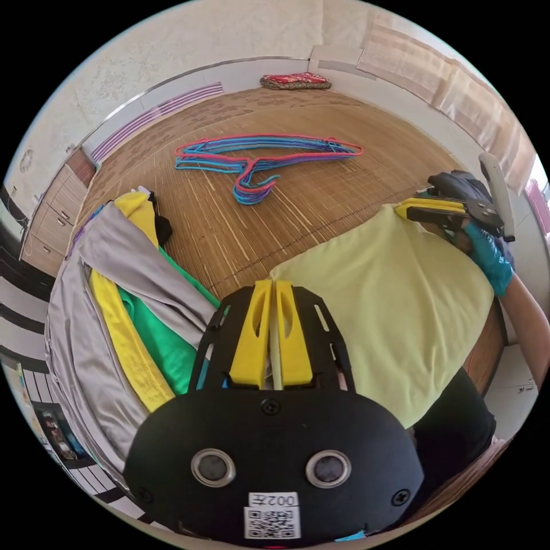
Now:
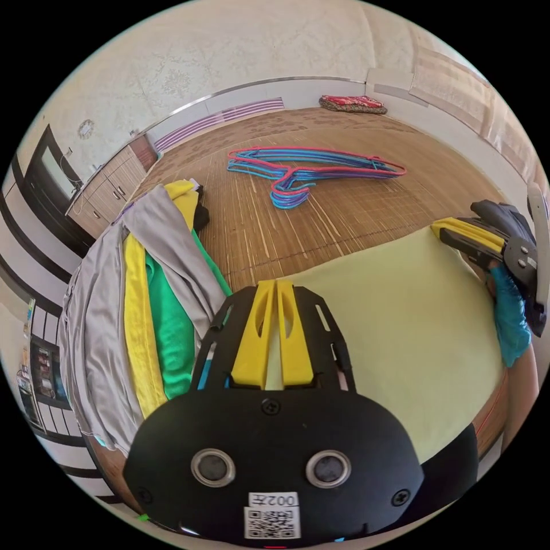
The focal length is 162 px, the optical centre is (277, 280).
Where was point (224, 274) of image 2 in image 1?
[207, 287]
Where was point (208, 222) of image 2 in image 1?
[171, 233]
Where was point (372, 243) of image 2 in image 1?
[343, 228]
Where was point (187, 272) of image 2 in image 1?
[172, 298]
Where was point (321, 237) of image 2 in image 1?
[295, 229]
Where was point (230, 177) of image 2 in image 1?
[181, 177]
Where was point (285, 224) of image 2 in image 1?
[255, 221]
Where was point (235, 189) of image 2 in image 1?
[191, 190]
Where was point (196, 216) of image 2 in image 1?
[158, 230]
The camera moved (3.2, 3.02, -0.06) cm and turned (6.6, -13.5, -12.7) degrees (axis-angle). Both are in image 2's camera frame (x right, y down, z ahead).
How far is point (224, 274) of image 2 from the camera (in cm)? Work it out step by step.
In image 1: (207, 287)
Lens distortion: small
Corrected for the turn = (207, 287) rotated by (-6.6, 13.5, 12.7) degrees = (246, 294)
Shift in x = 246 - 224 = 22 px
Pixels from centre = 246 - 277 = -31 px
Depth = (focal length × move right - pixels from centre × move ahead) / shift = (162 × 3.2 - (-31) × (-0.06)) / 22 = (518.4 - 1.86) / 22 = 516.54 / 22 = 23.5 cm
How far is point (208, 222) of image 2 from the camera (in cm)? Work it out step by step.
In image 1: (171, 233)
Lens distortion: too large to triangulate
Depth by eye ≈ 30.6 cm
